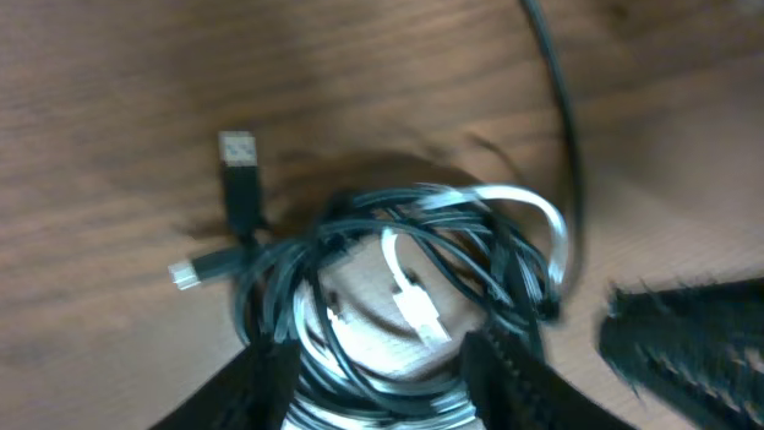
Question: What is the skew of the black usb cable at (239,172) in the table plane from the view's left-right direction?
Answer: 69 deg

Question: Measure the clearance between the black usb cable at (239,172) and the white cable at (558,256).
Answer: 0.065 metres

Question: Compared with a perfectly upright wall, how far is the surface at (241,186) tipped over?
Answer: 84 deg

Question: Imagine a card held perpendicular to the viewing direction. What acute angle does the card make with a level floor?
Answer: 13 deg

